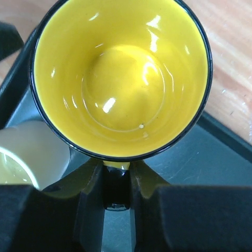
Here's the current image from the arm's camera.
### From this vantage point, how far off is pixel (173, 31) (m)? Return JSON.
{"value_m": 0.115}

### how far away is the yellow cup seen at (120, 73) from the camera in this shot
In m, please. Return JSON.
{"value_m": 0.149}

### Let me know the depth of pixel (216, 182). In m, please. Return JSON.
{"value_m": 0.258}

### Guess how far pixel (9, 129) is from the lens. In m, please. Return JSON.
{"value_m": 0.187}

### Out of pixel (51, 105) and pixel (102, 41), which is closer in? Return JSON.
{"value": "pixel (51, 105)"}

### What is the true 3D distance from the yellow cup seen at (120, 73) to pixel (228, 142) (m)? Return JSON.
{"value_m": 0.167}

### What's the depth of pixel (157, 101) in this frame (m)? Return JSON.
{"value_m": 0.150}

